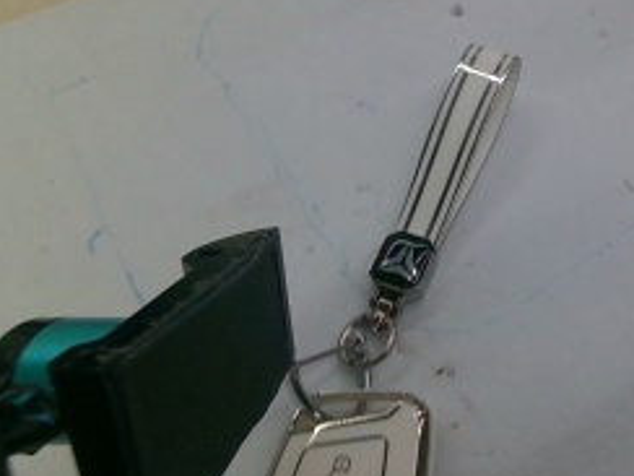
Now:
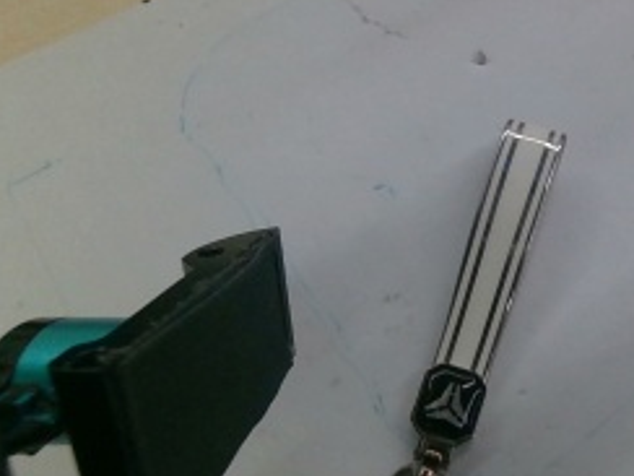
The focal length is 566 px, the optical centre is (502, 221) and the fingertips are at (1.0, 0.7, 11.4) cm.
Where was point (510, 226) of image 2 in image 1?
[459, 134]
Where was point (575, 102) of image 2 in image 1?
[536, 46]
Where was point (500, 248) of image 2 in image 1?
[450, 151]
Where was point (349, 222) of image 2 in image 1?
[333, 130]
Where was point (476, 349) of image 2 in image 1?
[430, 222]
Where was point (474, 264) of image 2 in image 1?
[428, 162]
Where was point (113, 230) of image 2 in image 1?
[135, 130]
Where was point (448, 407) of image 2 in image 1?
[401, 263]
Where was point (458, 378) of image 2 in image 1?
[412, 244]
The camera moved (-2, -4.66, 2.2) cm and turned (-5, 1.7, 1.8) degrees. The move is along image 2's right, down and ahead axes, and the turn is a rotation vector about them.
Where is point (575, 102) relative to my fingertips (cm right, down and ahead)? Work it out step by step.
Match in image 1: (536, 46)
Lens distortion: small
With the camera's turn undone = (536, 46) rotated by (5, -1.7, -1.8) degrees = (514, -10)
Parallax in y = -10 − 102 = -112 px
Pixels from centre = -10 − 221 = -231 px
Depth = (focal length × move down − pixels from centre × move ahead) / parallax = (566 × (-4.66) − (-231) × 2.2) / (-112) = (-2637.56 − (-508.2)) / (-112) = -2129.36 / (-112) = 19.0 cm
Right of the camera = (x − centre x) × depth / focal length = (575 − 502) × 19.0 / 566 = 2.5 cm
Down from the camera = (y − centre y) × depth / focal length = (102 − 221) × 19.0 / 566 = -4.0 cm
Offset = (right, down, depth) − fingertips = (2.5, -4.0, 19.0) − (1.0, 0.7, 11.4) = (1.5, -4.7, 7.6) cm
Between the fingers? no
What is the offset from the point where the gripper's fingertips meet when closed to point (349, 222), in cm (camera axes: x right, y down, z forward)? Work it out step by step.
Match in image 1: (333, 130)
Lens distortion: small
With the camera's turn undone = (333, 130) rotated by (5, -1.7, -1.8) degrees = (308, 83)
Parallax in y = 83 − 222 = -139 px
Pixels from centre = 83 − 221 = -138 px
Depth = (focal length × move down − pixels from centre × move ahead) / parallax = (566 × (-4.66) − (-138) × 2.2) / (-139) = (-2637.56 − (-303.6)) / (-139) = -2333.96 / (-139) = 16.8 cm
Right of the camera = (x − centre x) × depth / focal length = (349 − 502) × 16.8 / 566 = -4.5 cm
Down from the camera = (y − centre y) × depth / focal length = (222 − 221) × 16.8 / 566 = 0.0 cm
Offset = (right, down, depth) − fingertips = (-4.5, 0.0, 16.8) − (1.0, 0.7, 11.4) = (-5.5, -0.7, 5.4) cm
Between the fingers? no
